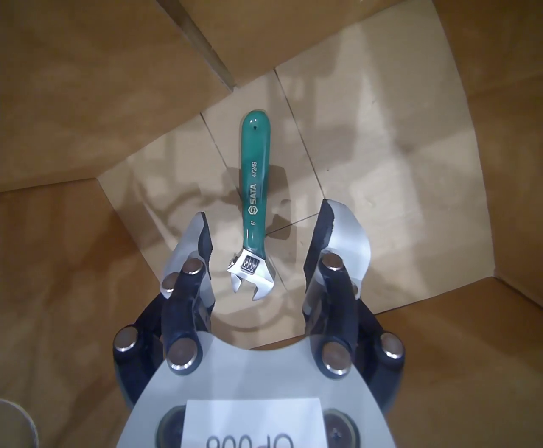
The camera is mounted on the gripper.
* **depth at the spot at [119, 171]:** 18.0 cm
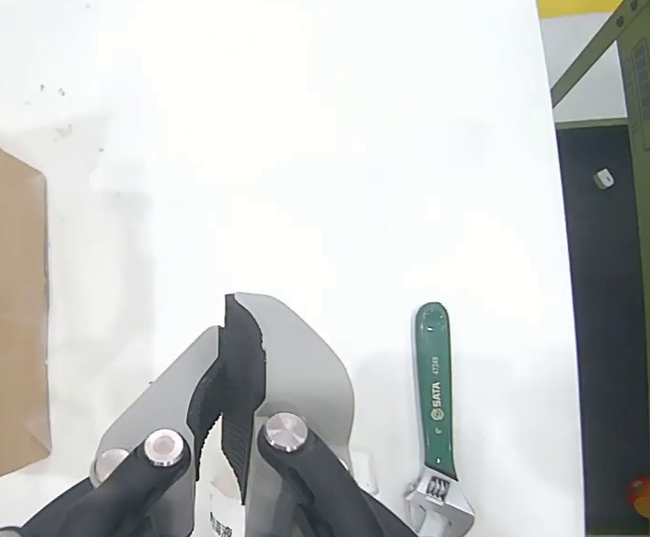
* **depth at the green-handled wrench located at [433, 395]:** 30.1 cm
